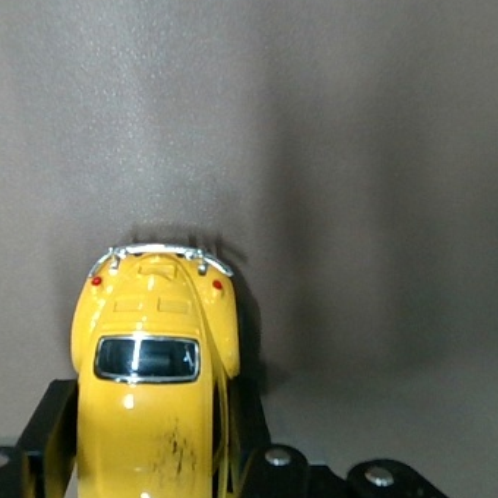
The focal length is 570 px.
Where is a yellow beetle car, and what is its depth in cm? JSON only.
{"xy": [155, 321], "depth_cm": 14.1}
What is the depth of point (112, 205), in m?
0.165
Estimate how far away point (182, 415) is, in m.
0.136
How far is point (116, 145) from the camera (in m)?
0.162
